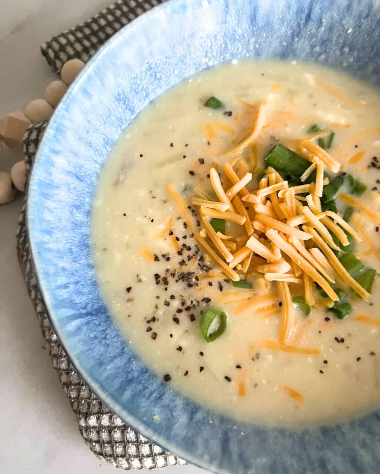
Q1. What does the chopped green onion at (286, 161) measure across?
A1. Best guess: 11 mm.

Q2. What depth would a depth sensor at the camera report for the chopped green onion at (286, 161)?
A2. It's 318 mm away.

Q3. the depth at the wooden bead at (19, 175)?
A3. The wooden bead at (19, 175) sits about 345 mm away.

